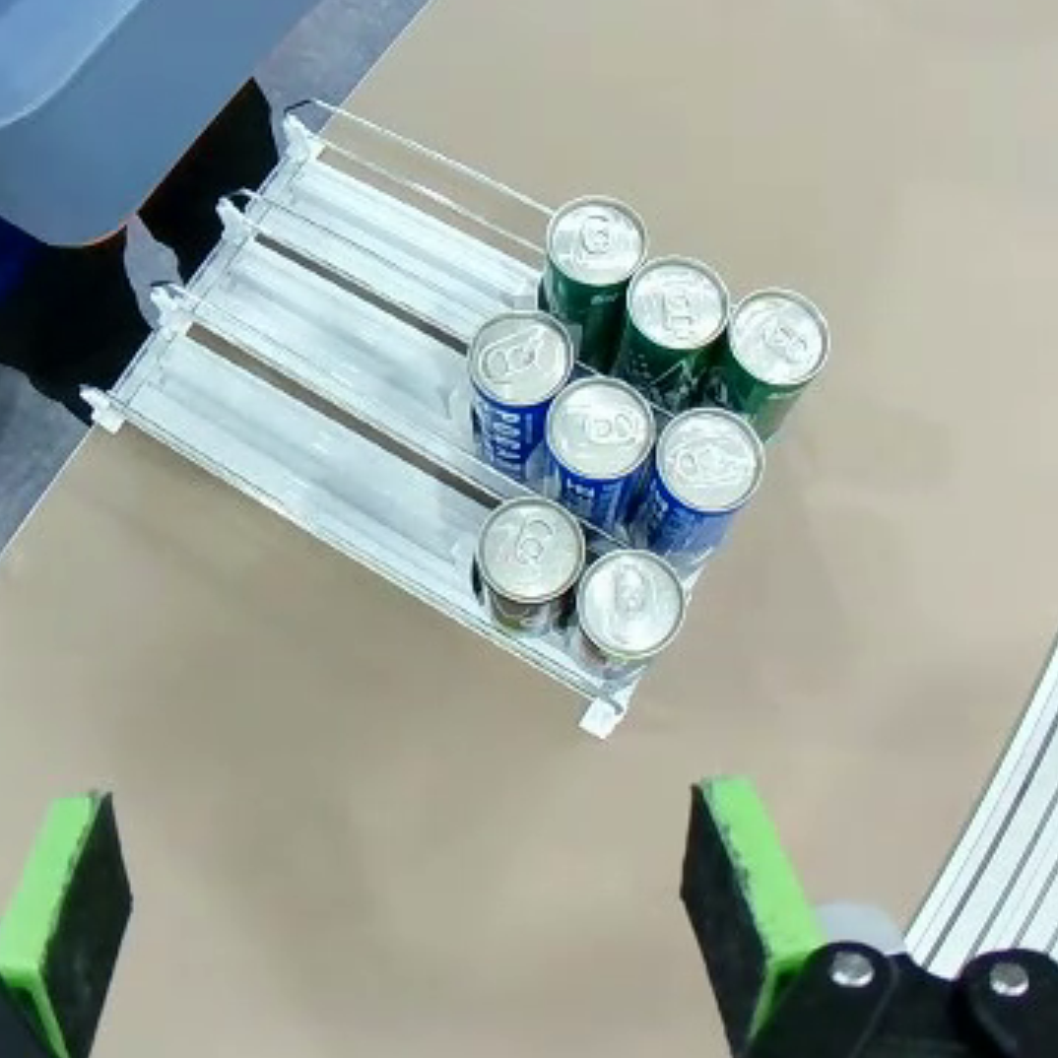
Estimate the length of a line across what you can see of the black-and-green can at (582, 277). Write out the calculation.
True size ≈ 4.2 cm
Edge pixels: (545, 267), (625, 290)
Apparent size = sqrt((625 - 545)^2 + (290 - 267)^2) = 83 px
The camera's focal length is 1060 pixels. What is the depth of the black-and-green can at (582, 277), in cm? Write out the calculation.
Depth = focal length * true size / apparent size = 1060 * 4.2 / 83 = 53.6 cm
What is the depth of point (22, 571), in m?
0.66
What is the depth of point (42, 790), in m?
0.61
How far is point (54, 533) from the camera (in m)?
0.66
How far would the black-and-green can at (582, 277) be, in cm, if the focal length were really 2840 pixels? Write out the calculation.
Depth = focal length * true size / apparent size = 2840 * 4.2 / 83 = 143.7 cm
